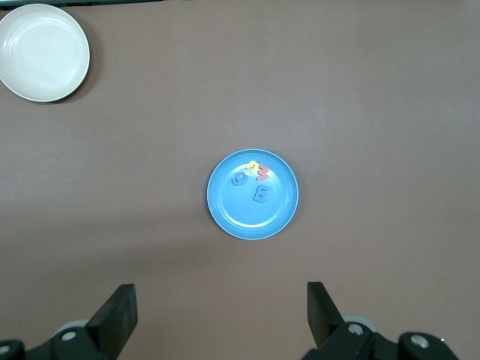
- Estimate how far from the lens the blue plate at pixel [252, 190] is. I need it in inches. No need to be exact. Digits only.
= 25
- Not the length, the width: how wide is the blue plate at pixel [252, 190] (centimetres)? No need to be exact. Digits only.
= 20
